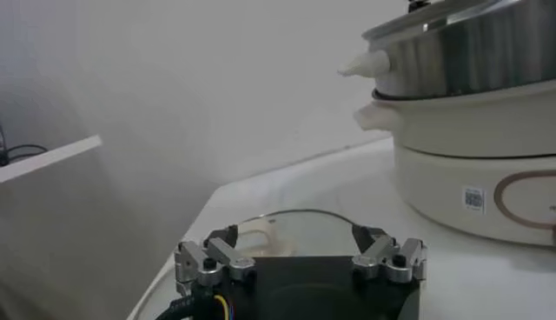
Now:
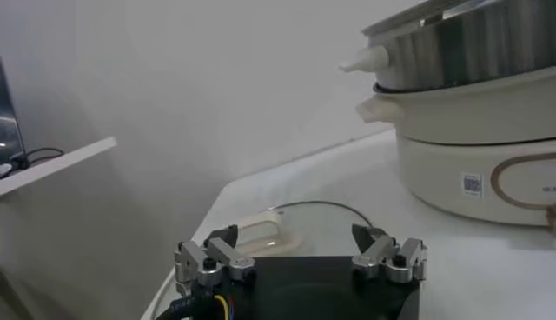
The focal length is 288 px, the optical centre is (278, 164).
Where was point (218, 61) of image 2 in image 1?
[213, 62]
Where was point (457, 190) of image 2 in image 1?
[458, 205]
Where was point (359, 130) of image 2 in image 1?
[355, 137]
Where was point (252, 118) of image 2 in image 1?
[246, 121]
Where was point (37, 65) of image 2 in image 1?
[25, 59]
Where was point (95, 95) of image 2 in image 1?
[86, 92]
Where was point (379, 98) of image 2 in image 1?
[377, 105]
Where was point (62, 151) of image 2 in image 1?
[45, 148]
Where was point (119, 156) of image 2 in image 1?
[108, 155]
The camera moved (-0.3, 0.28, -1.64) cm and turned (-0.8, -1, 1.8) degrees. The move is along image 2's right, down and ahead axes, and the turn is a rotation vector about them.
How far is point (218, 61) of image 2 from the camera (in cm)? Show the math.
Same point in image 1: (213, 62)
Lens distortion: small
With the camera's turn undone = (213, 62) rotated by (0.8, 1, -1.8) degrees = (215, 60)
Parallax in x = 215 − 218 = -3 px, too small to triangulate
Estimated depth ≈ 64.1 cm
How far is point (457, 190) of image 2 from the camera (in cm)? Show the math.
Same point in image 1: (458, 205)
Lens distortion: small
With the camera's turn undone = (458, 205) rotated by (0.8, 1, -1.8) degrees = (466, 196)
Parallax in x = 466 − 457 = 9 px, too small to triangulate
Estimated depth ≈ 28.5 cm
